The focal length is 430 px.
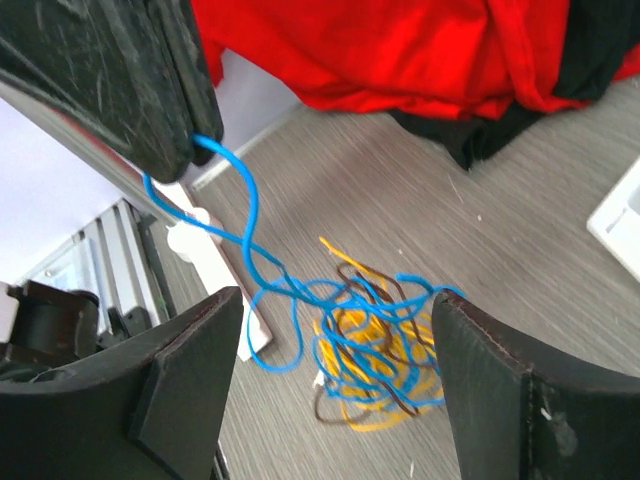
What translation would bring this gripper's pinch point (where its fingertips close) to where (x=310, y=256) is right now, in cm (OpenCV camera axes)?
(-1.4, -0.4, 27.3)

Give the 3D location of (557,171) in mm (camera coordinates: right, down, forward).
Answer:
(202, -58, 355)

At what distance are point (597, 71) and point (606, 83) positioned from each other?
0.021 m

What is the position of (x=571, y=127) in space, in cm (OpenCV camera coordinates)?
(22.4, -10.0, 37.2)

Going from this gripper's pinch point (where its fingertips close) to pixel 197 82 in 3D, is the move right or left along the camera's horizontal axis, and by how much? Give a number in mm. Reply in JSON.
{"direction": "left", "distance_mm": 31}

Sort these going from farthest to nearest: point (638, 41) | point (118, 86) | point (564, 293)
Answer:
1. point (638, 41)
2. point (564, 293)
3. point (118, 86)

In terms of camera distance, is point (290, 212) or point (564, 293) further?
point (290, 212)

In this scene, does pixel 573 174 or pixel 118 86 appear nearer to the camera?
pixel 118 86

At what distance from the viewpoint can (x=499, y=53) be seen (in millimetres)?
365

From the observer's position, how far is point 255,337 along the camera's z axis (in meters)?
0.370

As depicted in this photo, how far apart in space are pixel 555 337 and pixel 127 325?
0.407m

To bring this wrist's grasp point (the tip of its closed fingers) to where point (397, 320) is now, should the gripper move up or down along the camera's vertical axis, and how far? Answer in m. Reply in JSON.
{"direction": "down", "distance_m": 0.043}

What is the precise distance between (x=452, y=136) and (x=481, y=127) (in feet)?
0.082

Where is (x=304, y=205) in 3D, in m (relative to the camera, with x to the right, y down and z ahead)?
(-0.016, -0.037, 0.465)

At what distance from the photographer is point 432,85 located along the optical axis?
1.348 feet

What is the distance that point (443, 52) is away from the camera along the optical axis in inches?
15.36

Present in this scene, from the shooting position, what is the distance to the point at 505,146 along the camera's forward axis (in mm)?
392

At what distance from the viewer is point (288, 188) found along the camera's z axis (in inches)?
19.39

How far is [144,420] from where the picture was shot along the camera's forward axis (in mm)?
79

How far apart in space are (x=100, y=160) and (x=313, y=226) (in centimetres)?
20.2

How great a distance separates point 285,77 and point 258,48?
0.137ft

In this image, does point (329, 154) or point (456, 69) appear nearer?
point (456, 69)

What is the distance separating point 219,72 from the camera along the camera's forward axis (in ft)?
1.823

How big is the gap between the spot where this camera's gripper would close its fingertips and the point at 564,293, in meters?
0.228

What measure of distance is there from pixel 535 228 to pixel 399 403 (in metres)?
0.173

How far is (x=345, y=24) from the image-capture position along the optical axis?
41.6cm

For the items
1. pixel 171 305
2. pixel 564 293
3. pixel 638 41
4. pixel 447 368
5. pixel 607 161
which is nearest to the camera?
pixel 447 368
